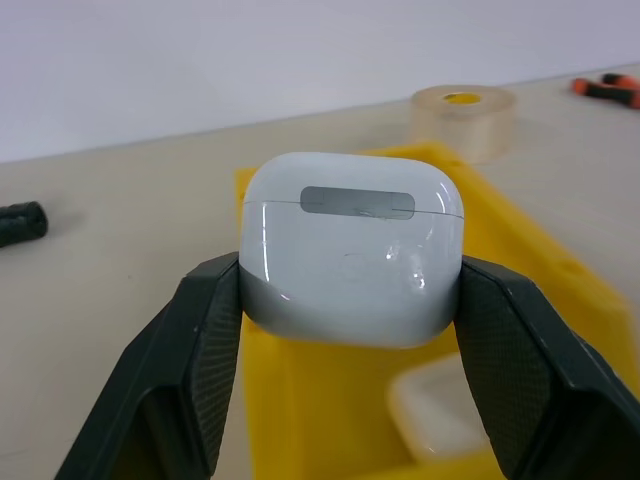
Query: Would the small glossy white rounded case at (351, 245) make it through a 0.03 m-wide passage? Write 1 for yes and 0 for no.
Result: 0
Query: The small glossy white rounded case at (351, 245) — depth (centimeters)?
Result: Its depth is about 8.8 cm.
